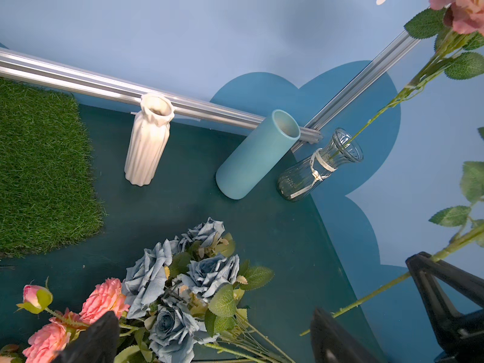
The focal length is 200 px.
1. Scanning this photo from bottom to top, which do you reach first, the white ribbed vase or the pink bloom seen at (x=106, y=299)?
the pink bloom
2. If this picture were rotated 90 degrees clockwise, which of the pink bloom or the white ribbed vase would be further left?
the pink bloom
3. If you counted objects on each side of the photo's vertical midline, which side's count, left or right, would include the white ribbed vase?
left
